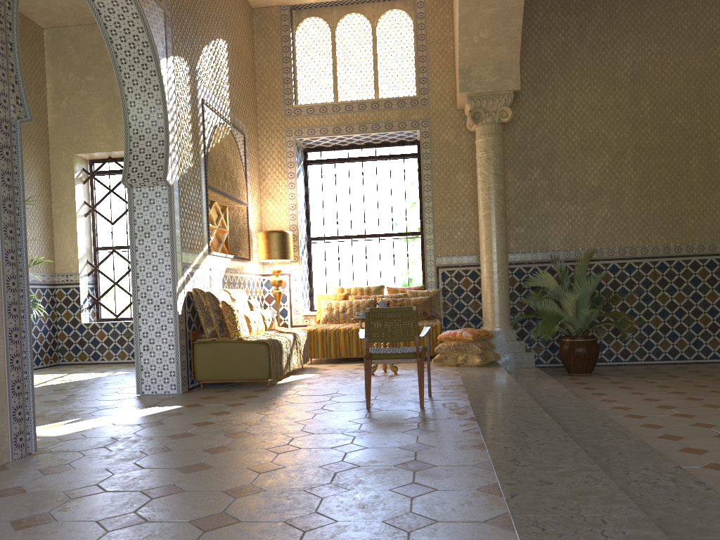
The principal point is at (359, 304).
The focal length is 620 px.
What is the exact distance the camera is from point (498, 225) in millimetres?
12697

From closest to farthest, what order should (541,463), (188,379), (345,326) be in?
(541,463) → (188,379) → (345,326)

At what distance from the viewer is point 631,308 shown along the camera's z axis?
13310 mm

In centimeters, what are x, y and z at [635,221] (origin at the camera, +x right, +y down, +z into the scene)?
(587, -177, 1327)

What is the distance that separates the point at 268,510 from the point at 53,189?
43.6 ft

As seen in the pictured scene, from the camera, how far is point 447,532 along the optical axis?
11.5 ft

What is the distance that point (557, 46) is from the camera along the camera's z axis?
1339 centimetres

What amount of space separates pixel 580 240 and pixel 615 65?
3782 mm

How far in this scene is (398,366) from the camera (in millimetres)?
11686

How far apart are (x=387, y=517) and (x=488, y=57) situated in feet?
35.6

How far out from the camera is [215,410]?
25.5 ft

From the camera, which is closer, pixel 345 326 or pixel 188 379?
pixel 188 379

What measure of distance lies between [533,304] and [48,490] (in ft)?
31.4

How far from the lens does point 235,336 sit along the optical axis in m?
9.64

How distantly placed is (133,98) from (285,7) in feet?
20.7

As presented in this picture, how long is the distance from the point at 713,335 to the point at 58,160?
1524 centimetres

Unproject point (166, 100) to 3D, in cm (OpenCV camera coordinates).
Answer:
(-283, -300, 913)

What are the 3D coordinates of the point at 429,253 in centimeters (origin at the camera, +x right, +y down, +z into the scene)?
(153, -114, 1377)

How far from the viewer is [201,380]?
31.6 feet

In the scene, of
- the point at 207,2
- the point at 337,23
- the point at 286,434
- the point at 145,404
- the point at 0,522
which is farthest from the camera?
the point at 337,23

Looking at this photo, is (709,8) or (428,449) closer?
(428,449)

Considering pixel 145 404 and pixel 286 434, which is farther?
pixel 145 404

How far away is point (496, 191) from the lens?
12.7 m
